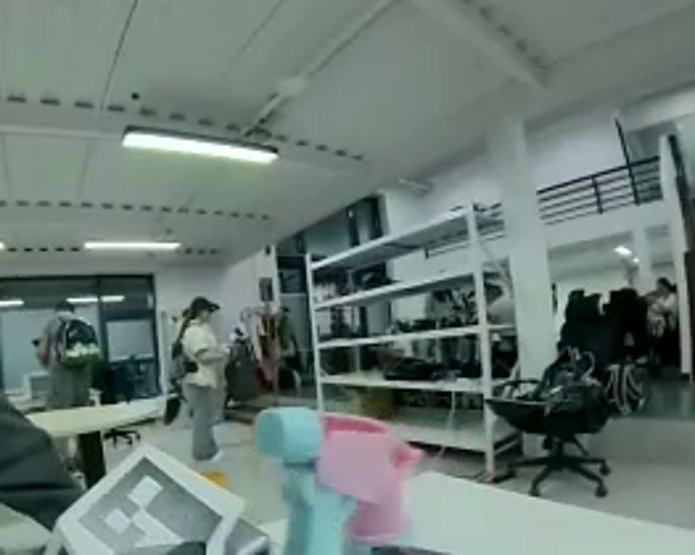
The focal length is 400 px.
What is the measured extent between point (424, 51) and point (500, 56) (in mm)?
483

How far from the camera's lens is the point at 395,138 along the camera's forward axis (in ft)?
12.04

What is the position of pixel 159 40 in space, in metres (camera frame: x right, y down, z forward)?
(-1.020, -1.415, 2.055)

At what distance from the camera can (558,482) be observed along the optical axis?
2140 mm

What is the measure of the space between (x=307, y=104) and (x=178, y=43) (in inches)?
43.13

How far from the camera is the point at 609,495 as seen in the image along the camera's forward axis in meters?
1.87

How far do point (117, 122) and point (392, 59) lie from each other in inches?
76.21

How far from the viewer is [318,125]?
3298 mm

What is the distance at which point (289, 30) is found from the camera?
87.60 inches

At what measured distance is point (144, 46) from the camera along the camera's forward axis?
6.735 feet

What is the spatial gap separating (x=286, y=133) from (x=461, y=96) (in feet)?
4.67

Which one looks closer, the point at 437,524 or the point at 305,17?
the point at 437,524

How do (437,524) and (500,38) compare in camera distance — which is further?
(500,38)

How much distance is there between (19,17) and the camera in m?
1.52

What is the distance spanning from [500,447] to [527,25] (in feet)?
9.01

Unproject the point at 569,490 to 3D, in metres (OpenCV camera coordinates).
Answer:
(1.344, 1.174, 2.023)

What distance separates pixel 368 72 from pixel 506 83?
3.498 feet

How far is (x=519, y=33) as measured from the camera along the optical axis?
241.1 cm

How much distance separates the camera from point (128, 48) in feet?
6.68

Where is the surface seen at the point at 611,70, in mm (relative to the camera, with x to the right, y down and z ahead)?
(1806, -1450, 2468)
